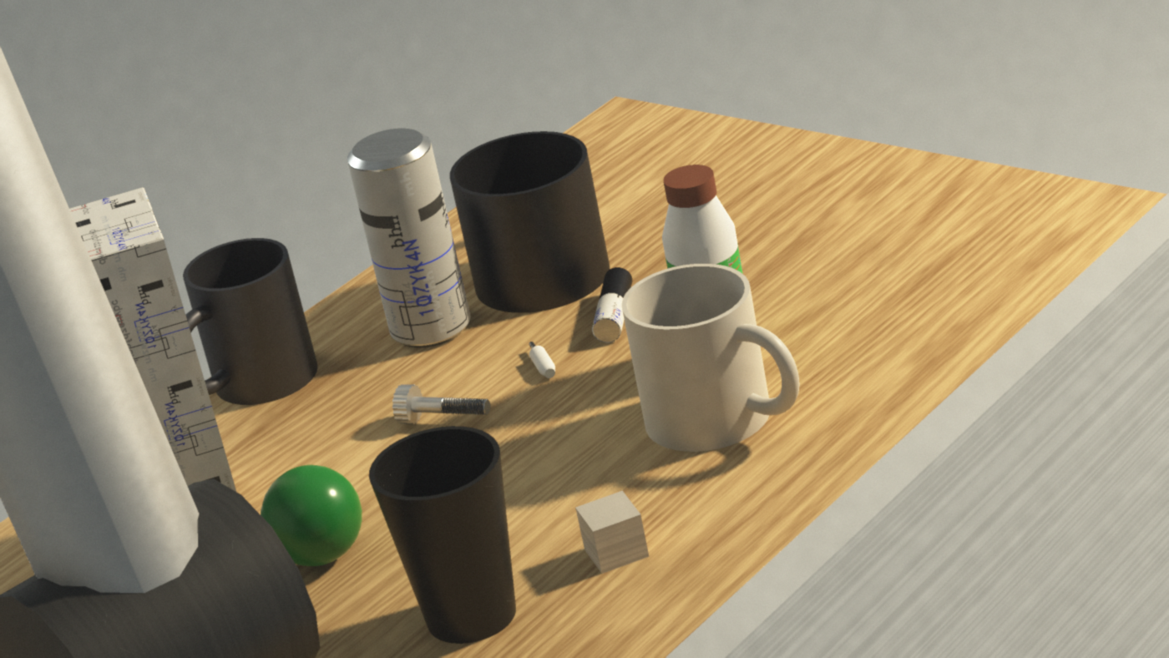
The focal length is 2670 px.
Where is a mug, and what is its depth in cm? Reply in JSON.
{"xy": [703, 361], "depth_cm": 150.8}
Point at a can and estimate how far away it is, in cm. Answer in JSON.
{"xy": [409, 237], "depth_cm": 165.9}
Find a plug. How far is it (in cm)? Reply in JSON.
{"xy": [542, 361], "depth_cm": 164.0}
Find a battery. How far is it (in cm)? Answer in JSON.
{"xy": [611, 305], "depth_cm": 167.0}
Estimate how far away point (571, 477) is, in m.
1.538
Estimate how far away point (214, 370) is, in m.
1.680
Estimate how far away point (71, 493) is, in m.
1.215
